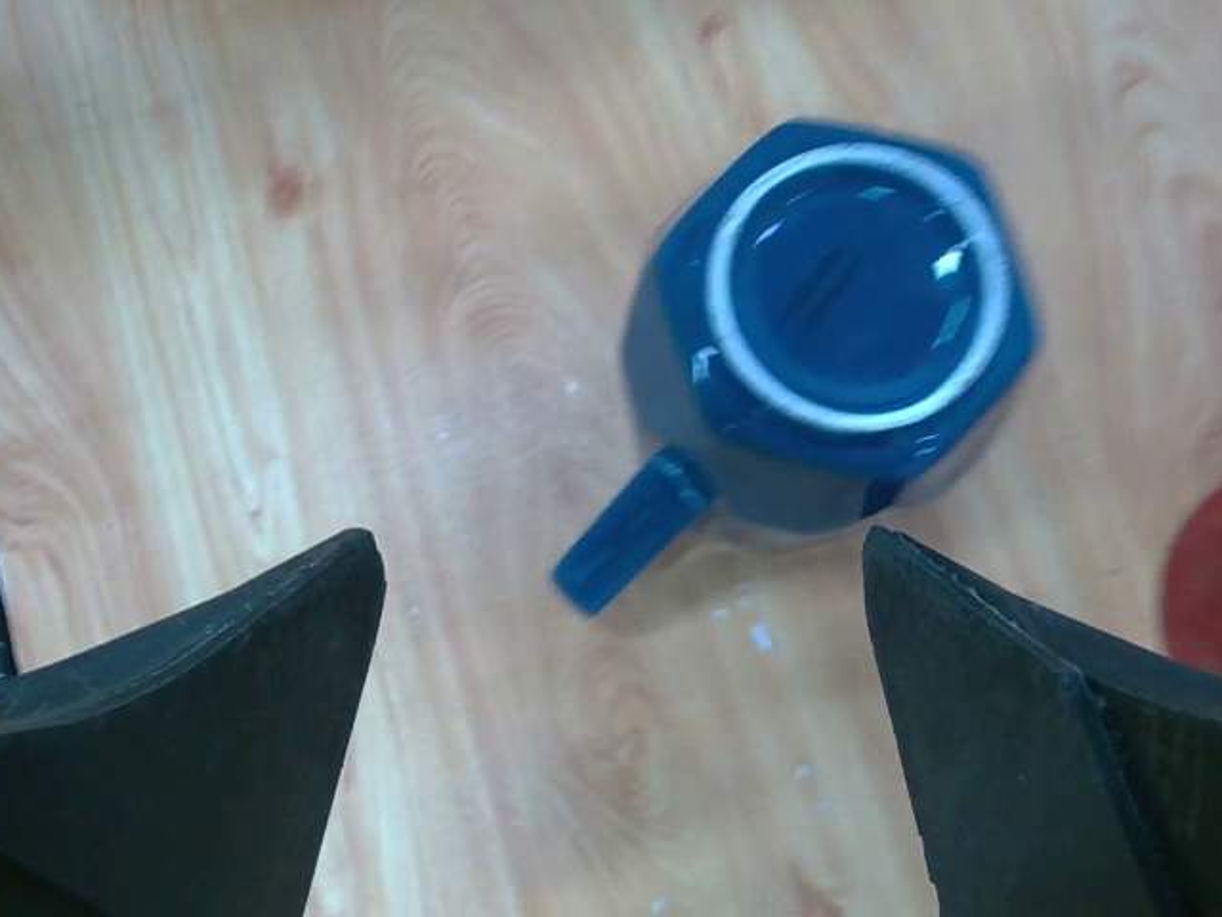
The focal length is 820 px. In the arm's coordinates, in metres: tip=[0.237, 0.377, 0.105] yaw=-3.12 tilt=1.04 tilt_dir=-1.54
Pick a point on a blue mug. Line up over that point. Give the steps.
Blue mug: pixel (833, 335)
Where the gripper would land: (602, 558)
Offset right in the image ≈ 0.040 m
Offset up in the image ≈ 0.034 m
Image right, in the arm's axes = (cos(yaw), sin(yaw)) = (cos(-3.12), sin(-3.12)) = (-1.000, -0.022)
Image up, in the arm's axes = (-sin(yaw), cos(yaw)) = (0.022, -1.000)
Move = offset right × image right + offset up × image up = 0.040 × (-1.000, -0.022) + 0.034 × (0.022, -1.000) = (-0.039, -0.035) m
Goal = tip + move = (0.237, 0.377) + (-0.039, -0.035) = (0.198, 0.342) m
Distance to move = √((-0.039)² + (-0.035)²) = 0.052 m
Lined up already (within 0.02 m)? 0.052 ≥ 0.02, so no
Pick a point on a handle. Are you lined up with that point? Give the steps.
Handle: pixel (665, 497)
Where the gripper would land: (602, 558)
Offset right in the image ≈ 0.013 m
Offset up in the image ≈ 0.012 m
Image right, in the arm's axes = (cos(yaw), sin(yaw)) = (cos(-3.12), sin(-3.12)) = (-1.000, -0.022)
Image up, in the arm's axes = (-sin(yaw), cos(yaw)) = (0.022, -1.000)
Move = offset right × image right + offset up × image up = 0.013 × (-1.000, -0.022) + 0.012 × (0.022, -1.000) = (-0.013, -0.012) m
Goal = tip + move = (0.237, 0.377) + (-0.013, -0.012) = (0.224, 0.365) m
Distance to move = √((-0.013)² + (-0.012)²) = 0.018 m
Lined up (within 0.02 m)? 0.018 < 0.02, so yes
